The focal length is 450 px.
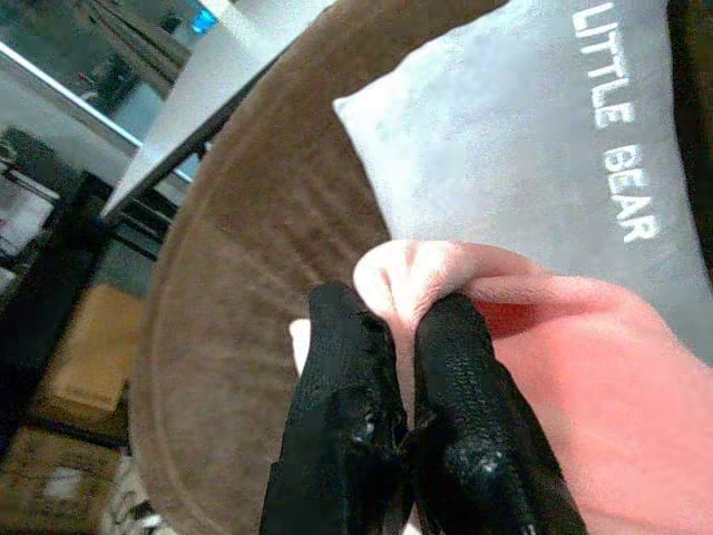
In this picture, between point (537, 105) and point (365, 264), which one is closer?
point (365, 264)

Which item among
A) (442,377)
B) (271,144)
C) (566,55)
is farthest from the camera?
(271,144)

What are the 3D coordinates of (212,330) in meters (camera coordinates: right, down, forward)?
(-0.174, 0.081, 0.542)

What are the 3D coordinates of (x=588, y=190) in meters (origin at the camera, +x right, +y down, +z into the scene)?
(0.153, -0.048, 0.300)

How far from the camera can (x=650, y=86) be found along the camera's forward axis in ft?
0.95

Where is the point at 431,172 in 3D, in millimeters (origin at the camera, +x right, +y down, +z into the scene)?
(58, -71, 355)

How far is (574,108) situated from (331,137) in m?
0.26

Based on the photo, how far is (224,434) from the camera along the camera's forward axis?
523 millimetres

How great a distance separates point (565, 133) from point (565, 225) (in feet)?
0.20

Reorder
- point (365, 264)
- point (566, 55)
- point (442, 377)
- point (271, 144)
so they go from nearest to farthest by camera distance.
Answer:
1. point (442, 377)
2. point (365, 264)
3. point (566, 55)
4. point (271, 144)

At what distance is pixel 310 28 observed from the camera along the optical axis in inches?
20.25

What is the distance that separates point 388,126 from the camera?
38.7cm

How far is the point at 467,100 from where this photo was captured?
1.085ft

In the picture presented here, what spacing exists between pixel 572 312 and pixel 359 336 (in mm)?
65

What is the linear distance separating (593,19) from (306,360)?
1.044ft

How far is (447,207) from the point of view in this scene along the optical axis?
349 mm

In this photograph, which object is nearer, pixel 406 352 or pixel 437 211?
pixel 406 352

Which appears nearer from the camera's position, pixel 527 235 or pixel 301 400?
pixel 301 400

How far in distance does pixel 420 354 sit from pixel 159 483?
555 millimetres

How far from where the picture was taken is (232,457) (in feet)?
1.71

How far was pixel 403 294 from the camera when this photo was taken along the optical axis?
0.08 meters

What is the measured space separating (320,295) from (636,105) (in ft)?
0.97

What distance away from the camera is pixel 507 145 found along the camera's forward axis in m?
0.32
